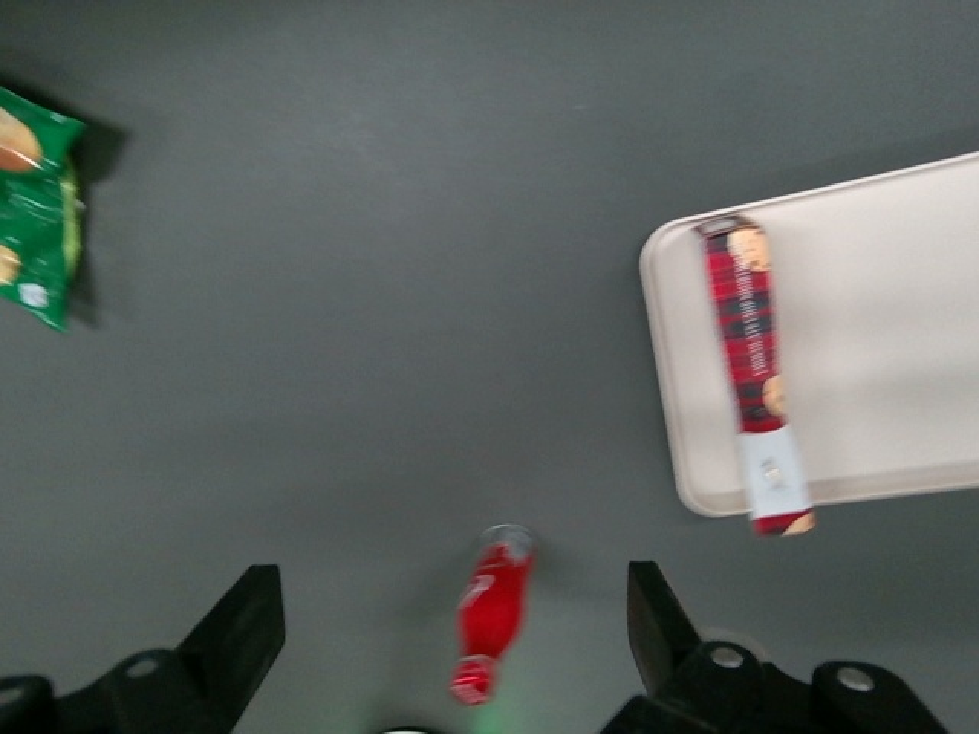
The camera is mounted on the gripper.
Direction check: does moving the red bottle to the tray located at 872,337 mean going left or right in the image? -> Right.
Is the width of the red bottle smaller than 2.5 cm? -> No.
is the red bottle down or up from the tray located at 872,337 in the frame -> Down.
